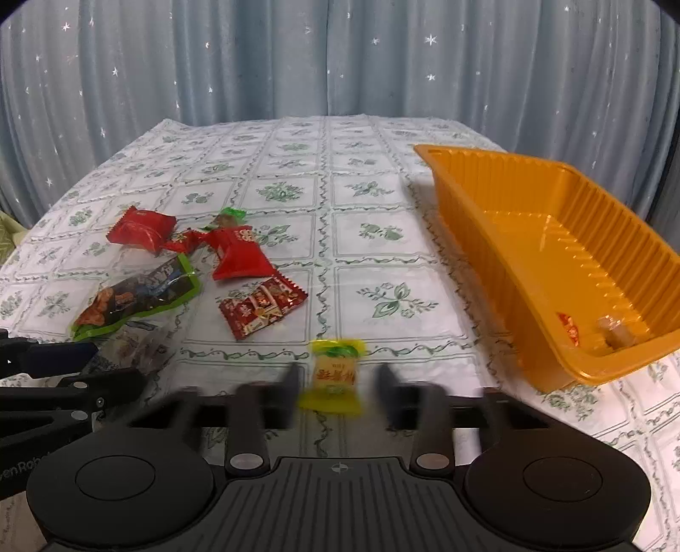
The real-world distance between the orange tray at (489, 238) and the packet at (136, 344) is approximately 21.3 cm.
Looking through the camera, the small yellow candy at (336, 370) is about 15.7 cm away.
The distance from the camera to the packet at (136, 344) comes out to 16.1 cm.
